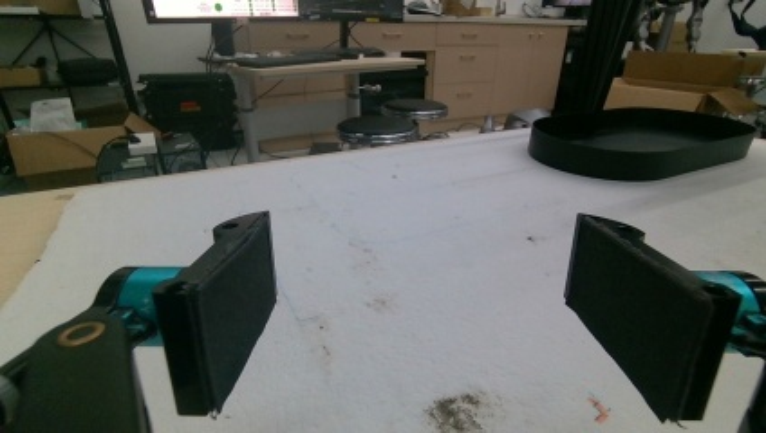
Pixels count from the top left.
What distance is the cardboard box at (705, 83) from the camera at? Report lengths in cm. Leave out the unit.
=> 175.5
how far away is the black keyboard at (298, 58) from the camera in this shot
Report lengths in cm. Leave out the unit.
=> 159.8
